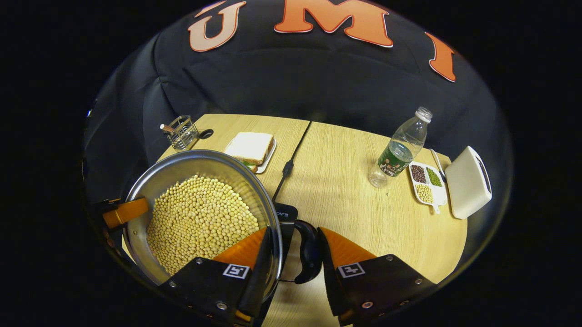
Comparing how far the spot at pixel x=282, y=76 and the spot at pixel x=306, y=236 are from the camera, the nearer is the spot at pixel x=306, y=236.
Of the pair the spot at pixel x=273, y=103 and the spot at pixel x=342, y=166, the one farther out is the spot at pixel x=273, y=103.
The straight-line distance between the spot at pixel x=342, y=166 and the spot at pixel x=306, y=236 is 27.3 centimetres.
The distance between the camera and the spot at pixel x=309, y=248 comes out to 10.9 centimetres.
